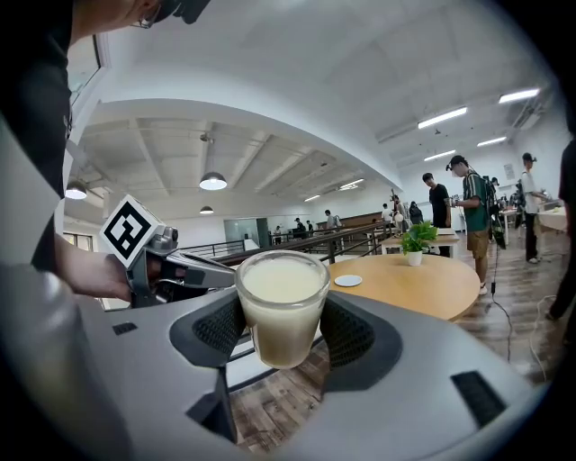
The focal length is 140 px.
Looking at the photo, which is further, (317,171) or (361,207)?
(361,207)

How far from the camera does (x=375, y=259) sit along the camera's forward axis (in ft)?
3.21

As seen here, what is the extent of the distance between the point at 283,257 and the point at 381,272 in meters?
0.90

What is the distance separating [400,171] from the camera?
176.89 inches

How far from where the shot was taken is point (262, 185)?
6.21 metres

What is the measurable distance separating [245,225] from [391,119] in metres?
6.95

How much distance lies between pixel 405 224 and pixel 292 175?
174.11 inches

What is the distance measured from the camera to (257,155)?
410.5 centimetres

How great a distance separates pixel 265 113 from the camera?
1.05m

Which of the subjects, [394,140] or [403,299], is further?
[394,140]

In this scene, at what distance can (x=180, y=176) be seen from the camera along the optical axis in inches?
155.57

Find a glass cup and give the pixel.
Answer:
(282, 302)

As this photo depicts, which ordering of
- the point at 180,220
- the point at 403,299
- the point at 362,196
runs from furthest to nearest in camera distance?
the point at 362,196 > the point at 180,220 > the point at 403,299

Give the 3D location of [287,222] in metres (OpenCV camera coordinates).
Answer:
(0.077, -0.236, 6.867)

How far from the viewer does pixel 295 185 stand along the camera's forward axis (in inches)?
246.44

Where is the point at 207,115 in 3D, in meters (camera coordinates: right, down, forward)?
(-0.685, -0.976, 0.890)

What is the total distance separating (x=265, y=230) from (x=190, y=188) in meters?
3.99

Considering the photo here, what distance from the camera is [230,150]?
11.835 feet
